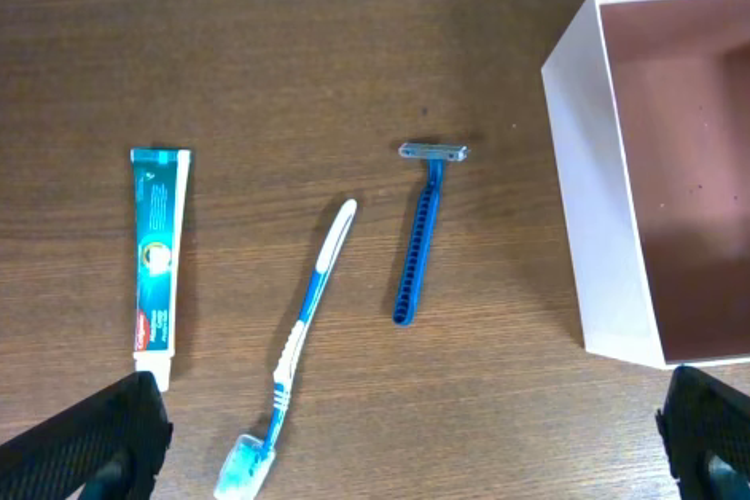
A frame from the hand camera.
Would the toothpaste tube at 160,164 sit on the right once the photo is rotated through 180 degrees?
Yes

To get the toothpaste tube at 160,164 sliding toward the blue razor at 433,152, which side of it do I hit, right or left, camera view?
Left

